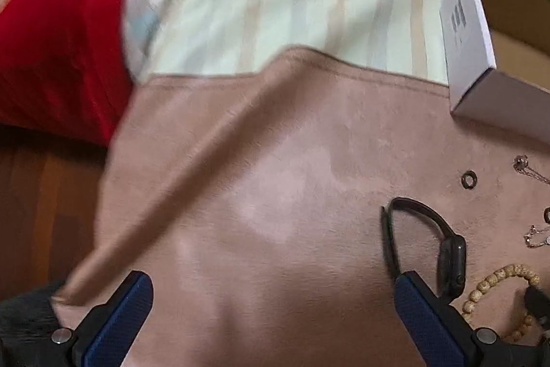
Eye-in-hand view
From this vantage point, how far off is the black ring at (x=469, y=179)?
~174 mm
